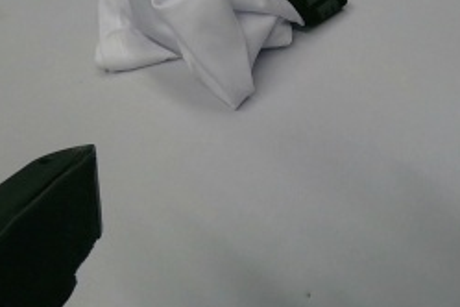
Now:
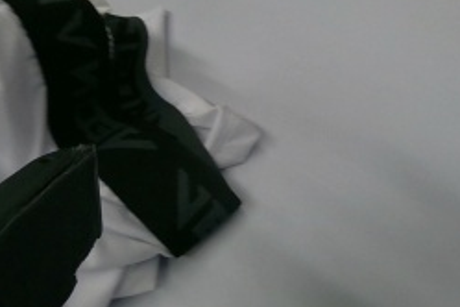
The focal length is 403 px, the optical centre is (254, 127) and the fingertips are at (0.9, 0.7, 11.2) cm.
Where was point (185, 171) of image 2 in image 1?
out of view
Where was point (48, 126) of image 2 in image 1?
out of view
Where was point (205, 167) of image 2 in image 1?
out of view
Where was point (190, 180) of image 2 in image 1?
out of view
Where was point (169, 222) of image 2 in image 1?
[302, 0]
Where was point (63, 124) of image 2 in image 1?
out of view
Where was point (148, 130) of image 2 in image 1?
out of view
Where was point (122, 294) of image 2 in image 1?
[269, 44]
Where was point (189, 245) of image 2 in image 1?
[313, 22]
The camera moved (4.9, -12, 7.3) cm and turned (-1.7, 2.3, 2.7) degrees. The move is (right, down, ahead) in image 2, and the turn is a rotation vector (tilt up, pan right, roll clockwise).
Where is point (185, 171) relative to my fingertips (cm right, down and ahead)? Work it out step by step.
Same point in image 1: out of view, so can't triangulate
Depth by eye ≈ 17.3 cm
Right of the camera = (x - centre x) * depth / focal length = (185 - 254) * 17.3 / 403 = -3.0 cm
Down from the camera = (y - centre y) * depth / focal length = (171 - 127) * 17.3 / 403 = 1.9 cm
From the fingertips = (right, down, depth) - fingertips = (-3.0, 1.9, 17.3) - (0.9, 0.7, 11.2) = (-3.9, 1.2, 6.1) cm
Between the fingers? no
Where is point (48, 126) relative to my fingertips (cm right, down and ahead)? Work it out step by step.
Same point in image 1: out of view, so can't triangulate
Depth by eye ≈ 17.3 cm
Right of the camera = (x - centre x) * depth / focal length = (48 - 254) * 17.3 / 403 = -8.8 cm
Down from the camera = (y - centre y) * depth / focal length = (126 - 127) * 17.3 / 403 = 0.0 cm
From the fingertips = (right, down, depth) - fingertips = (-8.8, 0.0, 17.3) - (0.9, 0.7, 11.2) = (-9.7, -0.7, 6.1) cm
Between the fingers? no
